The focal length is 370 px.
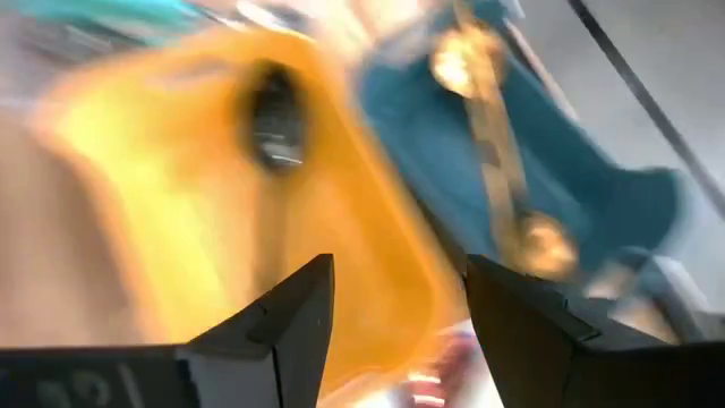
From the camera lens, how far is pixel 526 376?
73 mm

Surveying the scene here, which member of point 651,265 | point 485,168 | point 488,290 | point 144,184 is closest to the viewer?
point 488,290

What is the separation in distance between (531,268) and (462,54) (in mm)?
159

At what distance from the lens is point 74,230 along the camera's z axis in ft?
0.784

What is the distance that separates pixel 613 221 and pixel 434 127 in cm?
14.7

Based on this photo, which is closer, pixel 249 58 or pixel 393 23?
pixel 249 58

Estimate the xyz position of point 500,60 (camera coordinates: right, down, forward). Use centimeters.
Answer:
(9.5, -10.4, 26.7)

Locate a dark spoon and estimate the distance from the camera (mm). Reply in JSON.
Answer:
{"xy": [272, 119], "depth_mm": 232}

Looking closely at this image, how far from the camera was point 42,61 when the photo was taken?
0.266m

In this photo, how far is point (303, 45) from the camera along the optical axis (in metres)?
0.221

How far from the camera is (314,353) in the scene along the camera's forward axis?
8.1 cm

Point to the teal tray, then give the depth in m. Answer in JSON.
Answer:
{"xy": [589, 170], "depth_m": 0.270}

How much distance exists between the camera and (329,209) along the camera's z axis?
0.869 ft

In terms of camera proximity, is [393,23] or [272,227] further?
[393,23]

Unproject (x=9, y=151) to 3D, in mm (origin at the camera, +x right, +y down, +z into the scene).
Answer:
(-244, -35, 247)

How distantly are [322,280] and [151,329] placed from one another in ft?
0.663

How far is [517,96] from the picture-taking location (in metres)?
0.282

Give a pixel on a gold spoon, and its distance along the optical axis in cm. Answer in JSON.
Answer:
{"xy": [492, 125], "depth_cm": 29.5}

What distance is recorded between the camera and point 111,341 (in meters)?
0.225

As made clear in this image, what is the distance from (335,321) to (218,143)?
150 millimetres

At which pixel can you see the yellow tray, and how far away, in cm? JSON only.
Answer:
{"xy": [170, 204], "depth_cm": 24.9}
